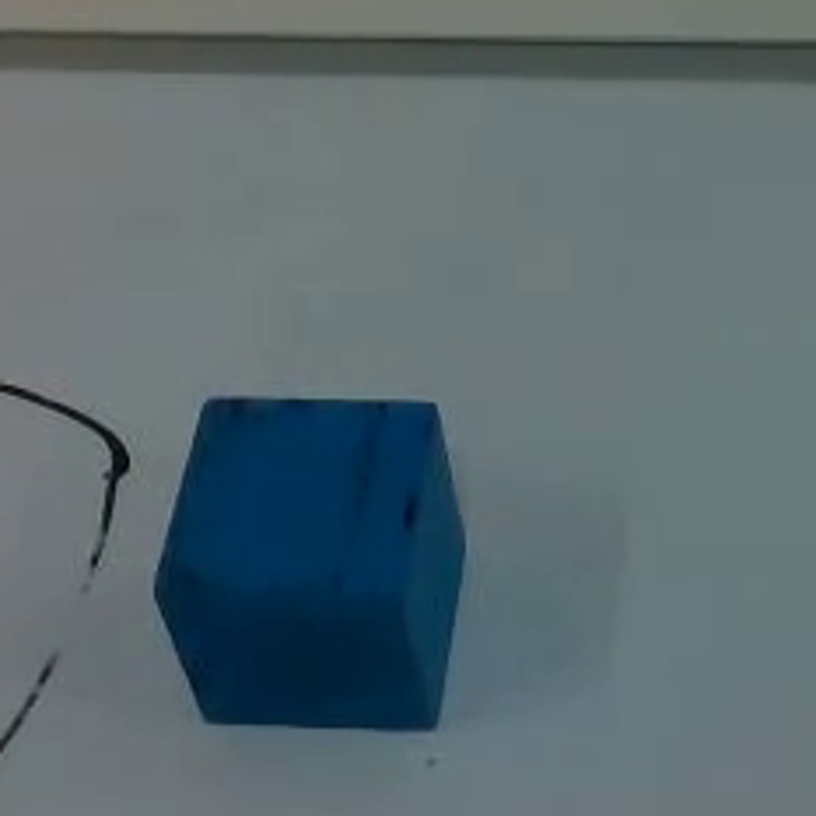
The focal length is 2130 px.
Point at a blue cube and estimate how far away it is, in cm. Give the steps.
Position in the image: (313, 562)
Edges: (306, 725), (313, 400)
Apparent span = sqrt((313 - 306)**2 + (725 - 400)**2) = 325 px
Real span ~ 6.8 cm
Distance = focal length * real span / apparent span = 2130 * 6.8 / 325 = 44.6 cm
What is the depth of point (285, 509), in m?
0.421
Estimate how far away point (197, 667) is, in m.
0.432
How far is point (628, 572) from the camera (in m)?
0.470
